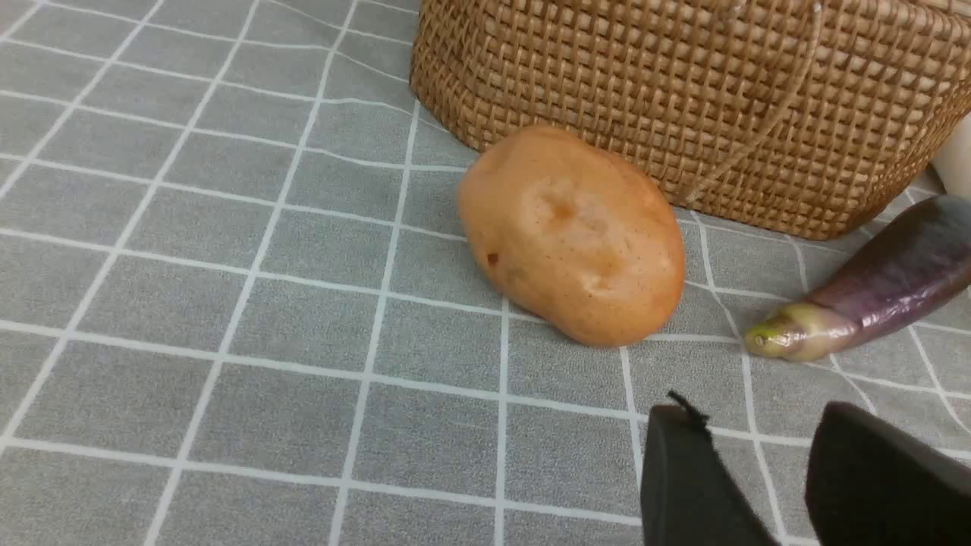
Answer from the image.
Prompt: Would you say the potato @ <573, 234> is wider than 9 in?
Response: No.

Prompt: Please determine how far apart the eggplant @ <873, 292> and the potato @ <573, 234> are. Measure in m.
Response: 0.147 m.

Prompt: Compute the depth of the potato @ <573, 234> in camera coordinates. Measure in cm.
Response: 23.6 cm.

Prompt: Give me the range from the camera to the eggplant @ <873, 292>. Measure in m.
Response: 0.293 m.

